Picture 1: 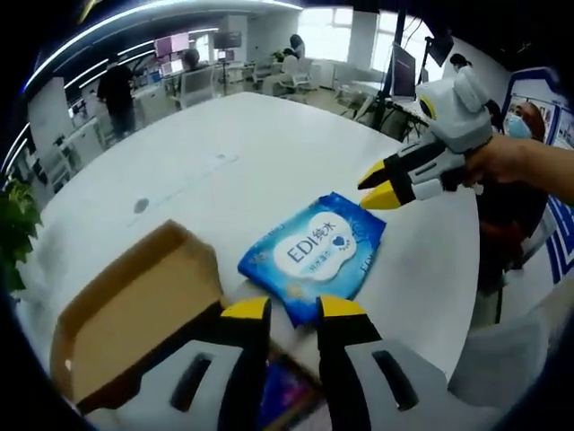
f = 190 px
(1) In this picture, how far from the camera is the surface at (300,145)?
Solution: Maybe 45.4 centimetres.
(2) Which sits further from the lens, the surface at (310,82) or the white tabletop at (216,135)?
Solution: That's the surface at (310,82).
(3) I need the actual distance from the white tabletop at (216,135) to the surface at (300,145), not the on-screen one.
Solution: 24.9 centimetres or so.
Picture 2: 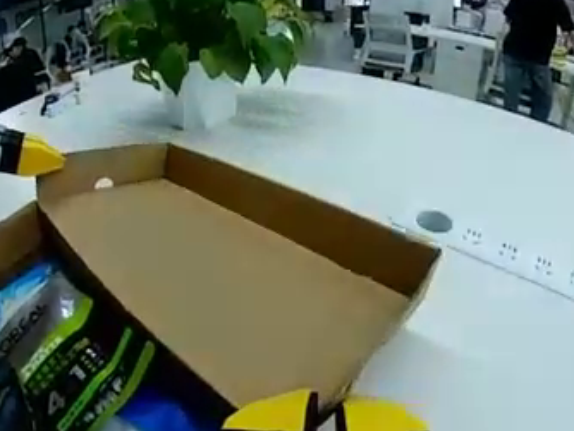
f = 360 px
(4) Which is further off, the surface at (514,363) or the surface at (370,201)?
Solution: The surface at (370,201), by depth.
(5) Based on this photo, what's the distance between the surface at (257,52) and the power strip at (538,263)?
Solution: Just about 50.3 centimetres.
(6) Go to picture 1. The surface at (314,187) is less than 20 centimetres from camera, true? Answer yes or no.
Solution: No
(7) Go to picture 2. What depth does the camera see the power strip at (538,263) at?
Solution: Maybe 30.1 centimetres.
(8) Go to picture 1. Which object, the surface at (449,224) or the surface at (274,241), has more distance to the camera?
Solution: The surface at (449,224), by depth.
